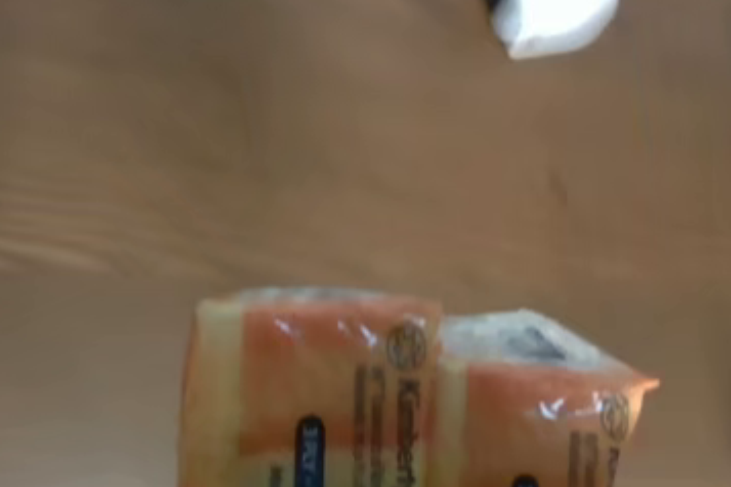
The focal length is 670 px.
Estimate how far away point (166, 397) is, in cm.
43.6
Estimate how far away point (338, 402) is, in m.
0.069
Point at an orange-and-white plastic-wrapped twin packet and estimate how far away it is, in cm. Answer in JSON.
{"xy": [310, 375], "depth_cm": 6.9}
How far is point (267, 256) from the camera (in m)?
0.473
